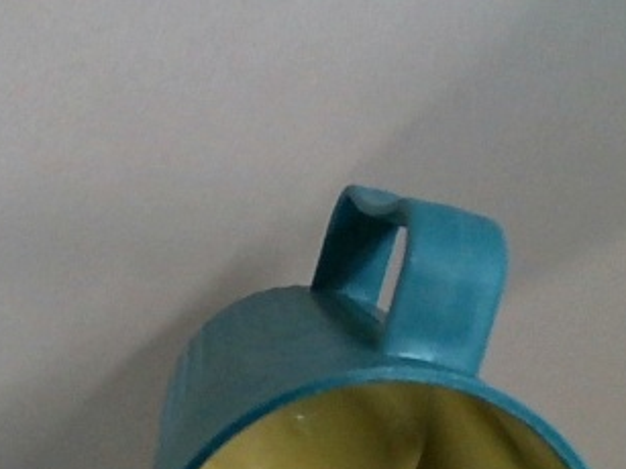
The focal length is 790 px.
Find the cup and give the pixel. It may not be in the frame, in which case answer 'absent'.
<384, 465>

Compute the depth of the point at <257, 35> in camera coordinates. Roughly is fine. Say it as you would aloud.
Twenty-eight centimetres

